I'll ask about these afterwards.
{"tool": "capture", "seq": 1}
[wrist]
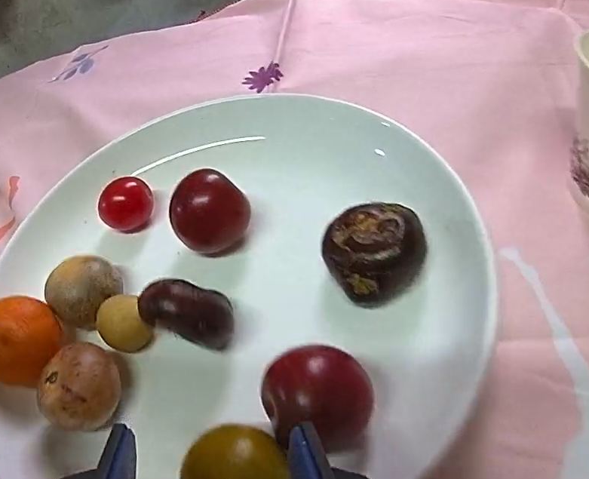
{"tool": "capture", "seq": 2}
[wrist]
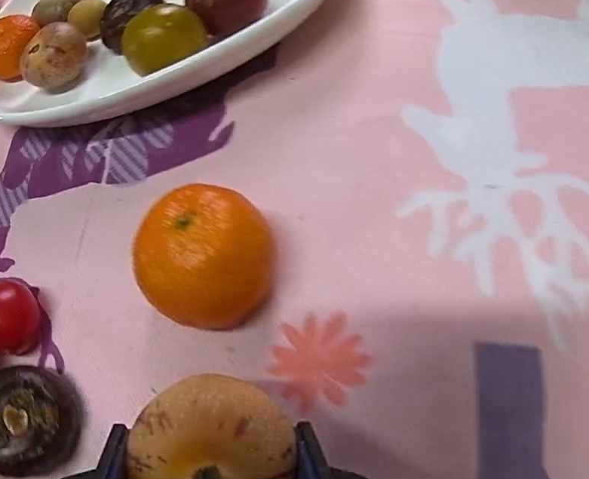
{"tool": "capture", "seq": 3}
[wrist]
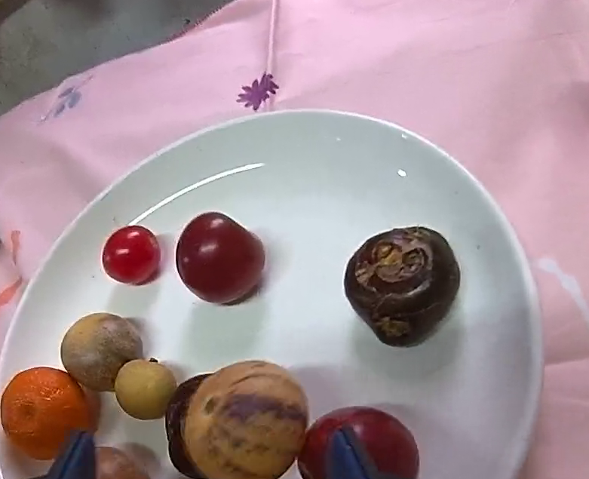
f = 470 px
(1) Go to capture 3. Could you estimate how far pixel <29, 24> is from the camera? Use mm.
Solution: Around 776 millimetres.
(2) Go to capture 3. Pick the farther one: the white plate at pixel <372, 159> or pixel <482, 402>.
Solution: Probably the white plate at pixel <372, 159>.
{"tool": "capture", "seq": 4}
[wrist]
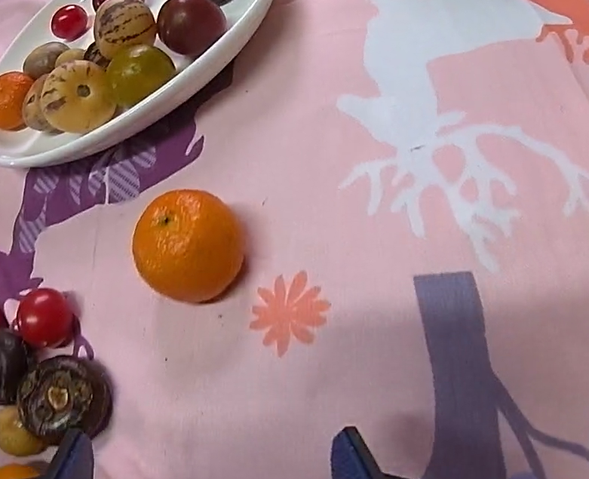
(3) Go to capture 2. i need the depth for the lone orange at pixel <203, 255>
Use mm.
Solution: I'd estimate 132 millimetres.
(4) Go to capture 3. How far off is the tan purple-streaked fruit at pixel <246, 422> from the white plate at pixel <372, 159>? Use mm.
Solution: Around 144 millimetres.
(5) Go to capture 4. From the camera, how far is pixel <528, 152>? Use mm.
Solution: Roughly 178 millimetres from the viewpoint.
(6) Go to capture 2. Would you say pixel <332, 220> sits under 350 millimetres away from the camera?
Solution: Yep
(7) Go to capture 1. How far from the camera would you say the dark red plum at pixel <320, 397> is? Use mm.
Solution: 145 millimetres.
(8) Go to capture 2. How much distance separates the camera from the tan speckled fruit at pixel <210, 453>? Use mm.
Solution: It's 92 millimetres away.
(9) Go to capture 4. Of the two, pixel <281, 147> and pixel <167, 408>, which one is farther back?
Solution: I'd go with pixel <281, 147>.
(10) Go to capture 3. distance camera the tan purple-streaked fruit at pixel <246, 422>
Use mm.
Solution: The depth is 125 millimetres.
